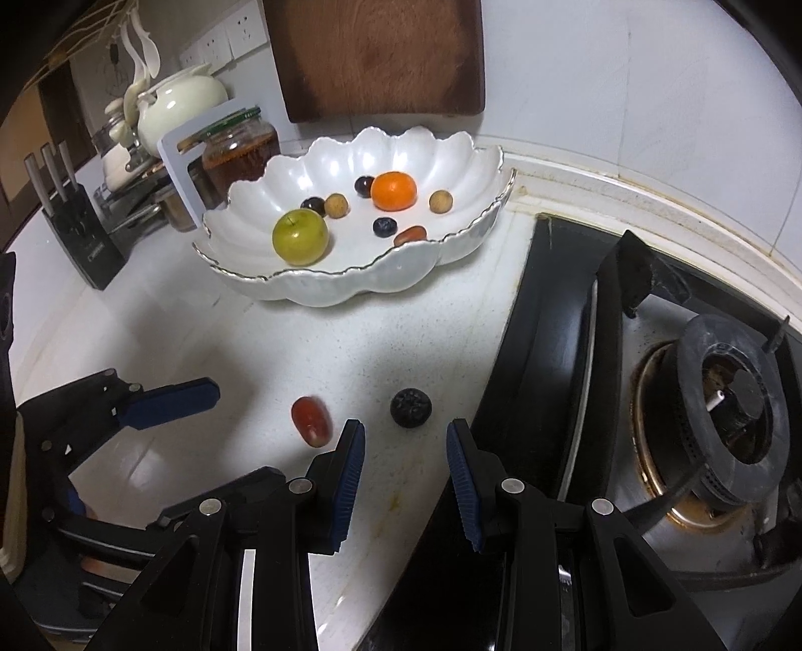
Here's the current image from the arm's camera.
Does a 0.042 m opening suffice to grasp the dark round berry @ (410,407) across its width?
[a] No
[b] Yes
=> b
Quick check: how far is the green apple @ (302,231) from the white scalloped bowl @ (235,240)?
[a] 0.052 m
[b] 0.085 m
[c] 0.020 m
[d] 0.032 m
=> b
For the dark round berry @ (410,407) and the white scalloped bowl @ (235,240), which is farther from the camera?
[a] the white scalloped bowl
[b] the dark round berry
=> a
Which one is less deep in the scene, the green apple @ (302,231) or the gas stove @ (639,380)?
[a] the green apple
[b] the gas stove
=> b
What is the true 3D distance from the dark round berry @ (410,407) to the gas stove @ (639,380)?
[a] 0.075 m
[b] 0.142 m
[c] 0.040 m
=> b
